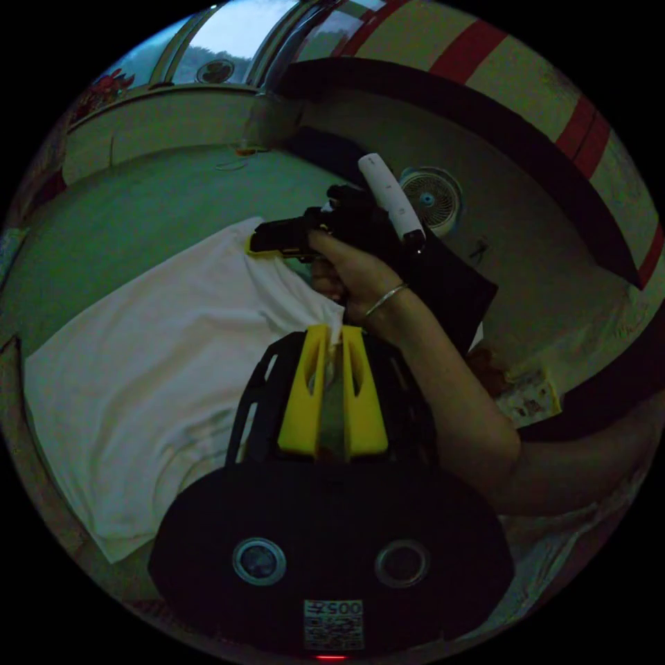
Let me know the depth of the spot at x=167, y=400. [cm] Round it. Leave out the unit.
20
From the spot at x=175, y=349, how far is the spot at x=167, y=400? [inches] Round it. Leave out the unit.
3
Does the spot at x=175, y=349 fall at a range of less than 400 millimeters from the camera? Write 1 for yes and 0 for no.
1
